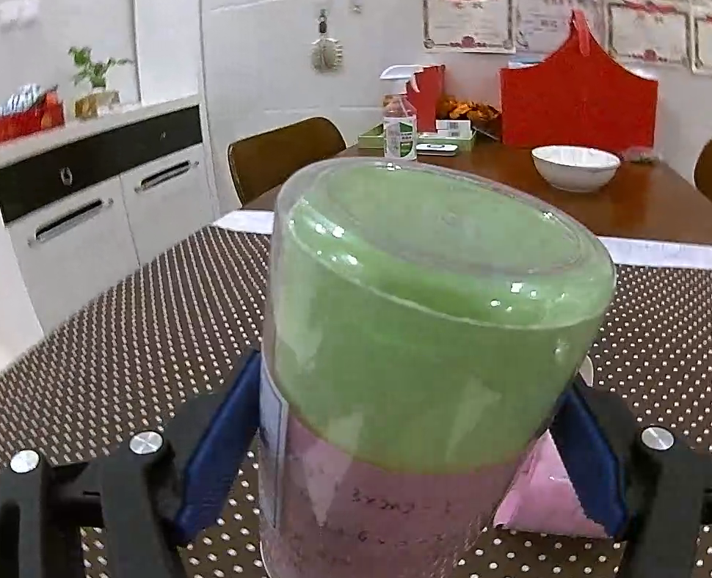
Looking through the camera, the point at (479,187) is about 10 centimeters away.
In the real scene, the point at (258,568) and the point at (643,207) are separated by 73 centimeters, point to point.
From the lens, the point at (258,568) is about 21 centimeters away.
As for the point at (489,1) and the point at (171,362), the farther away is the point at (489,1).
